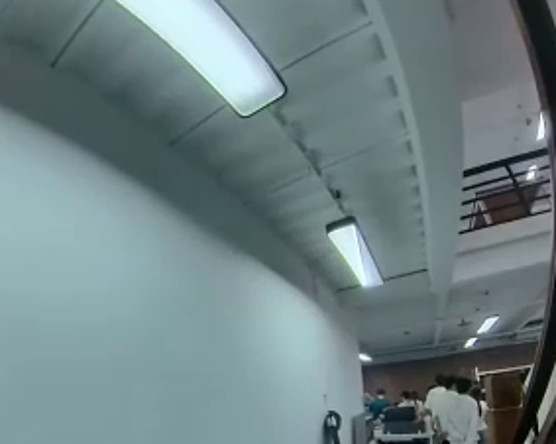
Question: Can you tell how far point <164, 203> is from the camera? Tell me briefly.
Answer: From the viewpoint of this photo, point <164, 203> is 138.2cm away.

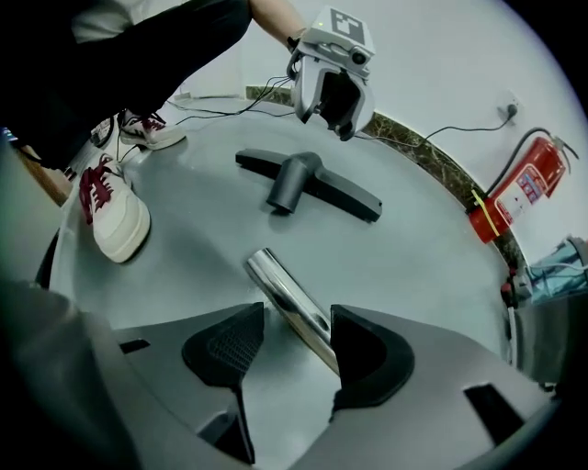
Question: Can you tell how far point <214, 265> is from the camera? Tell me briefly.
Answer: From the viewpoint of this photo, point <214, 265> is 14.7cm away.

